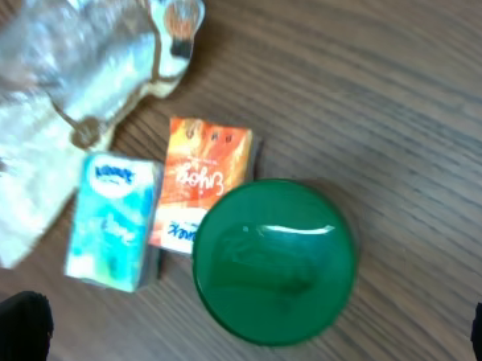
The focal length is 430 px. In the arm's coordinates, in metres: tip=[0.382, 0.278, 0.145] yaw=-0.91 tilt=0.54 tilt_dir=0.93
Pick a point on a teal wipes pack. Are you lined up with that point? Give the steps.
Teal wipes pack: at (111, 259)
Going straight down, the gripper lands at: (300, 268)
Offset right in the picture: about -0.114 m
Offset up in the picture: about -0.009 m (measured parallel to the ground, though from here the point appears above the landing spot)
Picture right, in the arm's axes = (cos(yaw), sin(yaw)) = (cos(-0.91), sin(-0.91)) = (0.614, -0.790)
Picture up, in the arm's axes = (-sin(yaw), cos(yaw)) = (0.790, 0.614)
Move = offset right * picture right + offset up * picture up = -0.114 * (0.614, -0.790) + (-0.009) * (0.790, 0.614) = (-0.077, 0.085) m
Target = tip + move = (0.382, 0.278) + (-0.077, 0.085) = (0.305, 0.363) m
Length of the move = sqrt((-0.077)^2 + 0.085^2) = 0.115 m
Lined up (within 0.02 m)? 0.115 >= 0.02, so no
